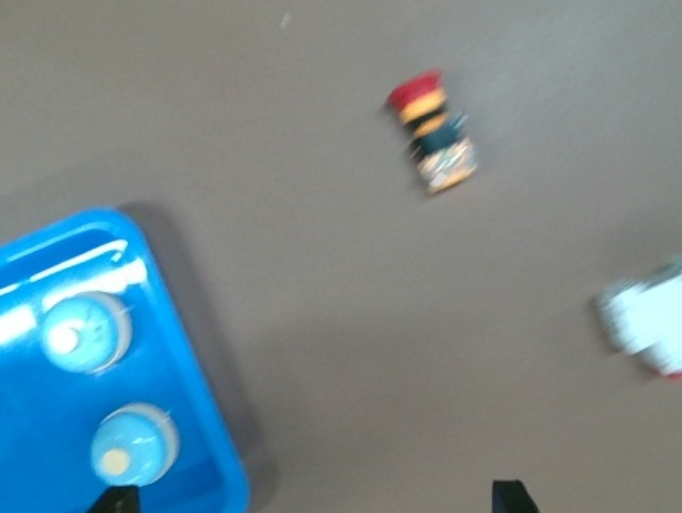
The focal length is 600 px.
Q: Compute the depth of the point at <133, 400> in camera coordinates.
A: 47.6 cm from the camera.
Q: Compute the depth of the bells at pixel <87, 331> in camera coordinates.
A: 43.6 cm from the camera.
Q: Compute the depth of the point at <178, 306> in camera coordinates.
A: 46.9 cm from the camera.
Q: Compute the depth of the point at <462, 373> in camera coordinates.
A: 45.1 cm from the camera.
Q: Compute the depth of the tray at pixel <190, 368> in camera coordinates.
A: 43.8 cm from the camera.
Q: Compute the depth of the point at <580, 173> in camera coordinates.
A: 43.3 cm from the camera.
